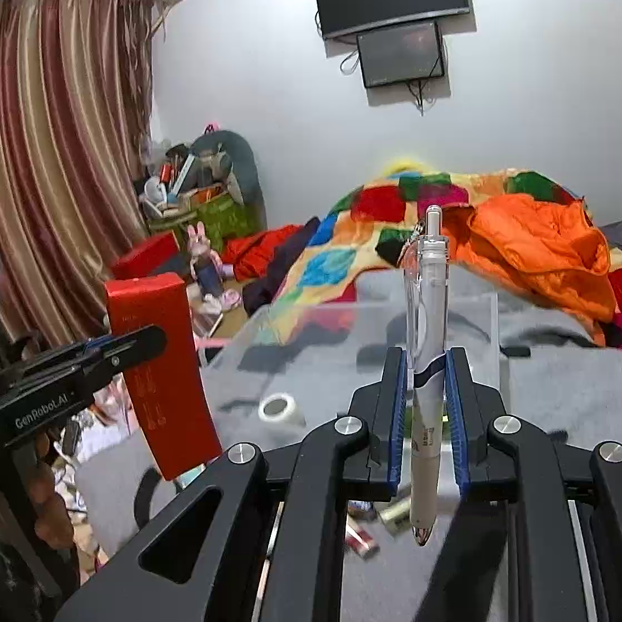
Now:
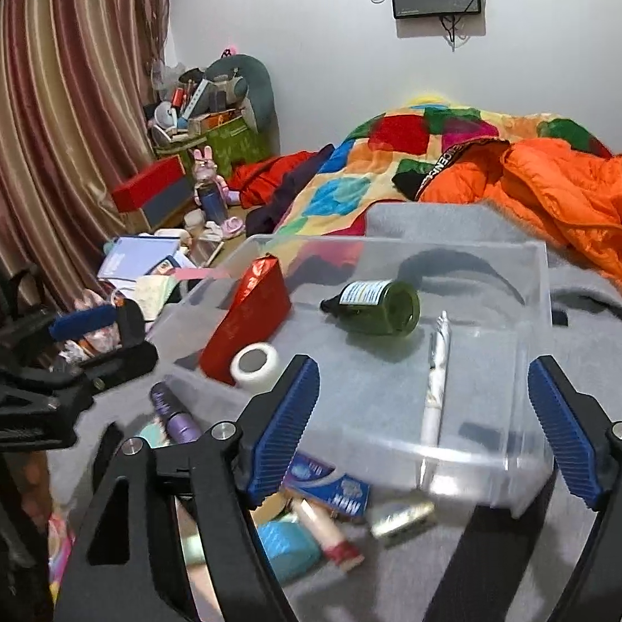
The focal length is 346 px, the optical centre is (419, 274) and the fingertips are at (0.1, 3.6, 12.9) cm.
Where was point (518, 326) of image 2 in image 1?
[487, 362]
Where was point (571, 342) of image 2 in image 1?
[529, 369]
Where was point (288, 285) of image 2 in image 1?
[293, 348]
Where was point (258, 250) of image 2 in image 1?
[264, 320]
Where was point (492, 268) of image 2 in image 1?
[465, 319]
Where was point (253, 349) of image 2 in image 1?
[275, 398]
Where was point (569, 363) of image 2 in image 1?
[528, 384]
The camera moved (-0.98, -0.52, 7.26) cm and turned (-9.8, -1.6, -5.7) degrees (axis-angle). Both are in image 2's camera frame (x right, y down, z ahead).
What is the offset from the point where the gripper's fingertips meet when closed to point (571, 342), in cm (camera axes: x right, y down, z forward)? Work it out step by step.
Match in image 1: (529, 369)
Lens distortion: too large to triangulate
Depth ≈ 24.4 cm
Right of the camera ≈ 11.7 cm
Down from the camera ≈ 5.2 cm
Offset = (right, down, depth) - fingertips = (11.7, 5.2, 24.4) - (0.1, 3.6, 12.9) = (11.6, 1.6, 11.5) cm
Is that point where the fingertips would close? no
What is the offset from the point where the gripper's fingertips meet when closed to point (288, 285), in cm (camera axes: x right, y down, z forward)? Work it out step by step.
Match in image 1: (293, 348)
Lens distortion: too large to triangulate
Depth ≈ 31.4 cm
Right of the camera ≈ -12.6 cm
Down from the camera ≈ 1.0 cm
Offset = (right, down, depth) - fingertips = (-12.6, 1.0, 31.4) - (0.1, 3.6, 12.9) = (-12.7, -2.6, 18.5) cm
Is that point where the fingertips would close? no
